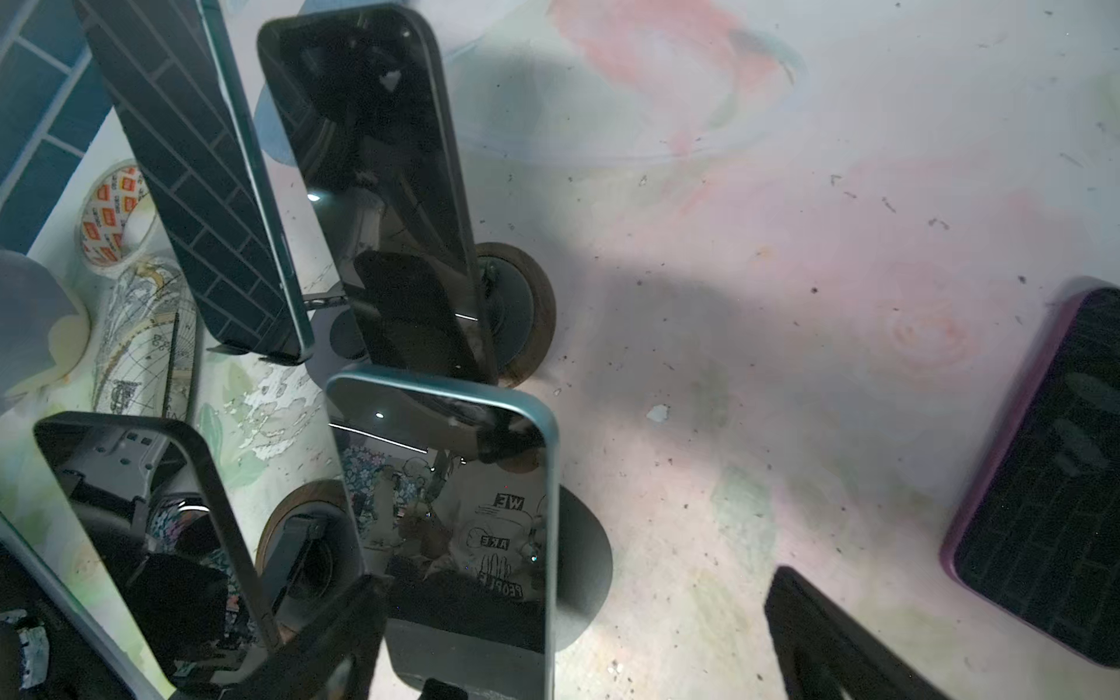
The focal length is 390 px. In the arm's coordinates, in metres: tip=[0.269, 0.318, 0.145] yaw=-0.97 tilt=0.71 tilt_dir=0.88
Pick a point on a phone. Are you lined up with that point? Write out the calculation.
Phone: at (445, 445)
Where the gripper would land if lowered straight down: (618, 514)
Offset right in the image ≈ -0.034 m
Offset up in the image ≈ 0.032 m
Image right, in the arm's axes = (cos(yaw), sin(yaw)) = (cos(-0.97), sin(-0.97)) = (0.565, -0.825)
Image up, in the arm's axes = (-sin(yaw), cos(yaw)) = (0.825, 0.565)
Move = offset right × image right + offset up × image up = -0.034 × (0.565, -0.825) + 0.032 × (0.825, 0.565) = (0.007, 0.046) m
New position = tip + move = (0.269, 0.318) + (0.007, 0.046) = (0.276, 0.364) m
Distance to move = √(0.007² + 0.046²) = 0.047 m
Lined up (within 0.02 m)? 0.047 ≥ 0.02, so no
